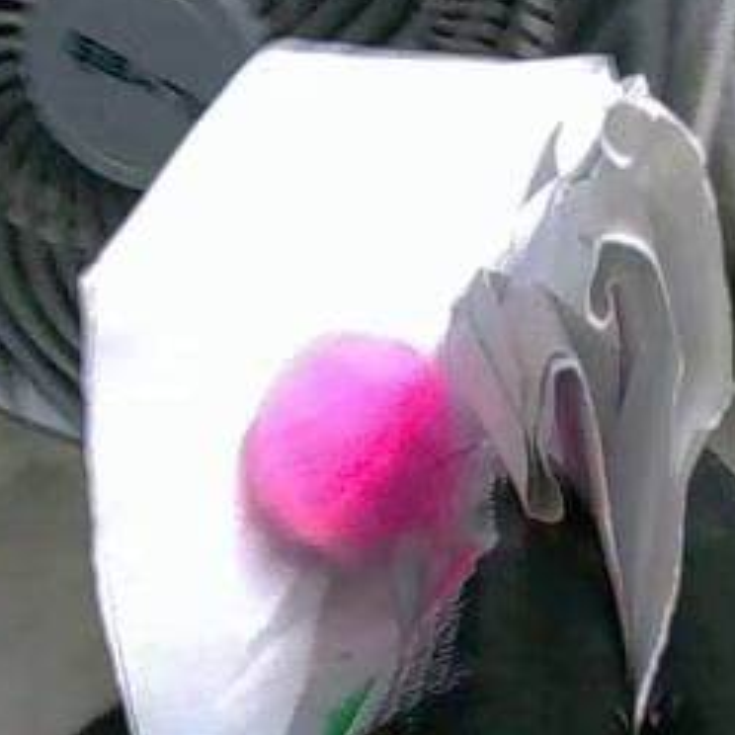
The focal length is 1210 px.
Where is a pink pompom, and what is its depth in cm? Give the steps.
Location: (348, 454)
Edges: (351, 336), (351, 558)
Size in pixels = 558 - 336 = 222 px
Physical size ~ 2.1 cm
Distance from the camera = focal length * physical size / size in pixels = 1210 * 2.1 / 222 = 11.4 cm
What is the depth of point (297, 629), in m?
0.114
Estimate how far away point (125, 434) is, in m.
0.116
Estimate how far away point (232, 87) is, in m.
0.136
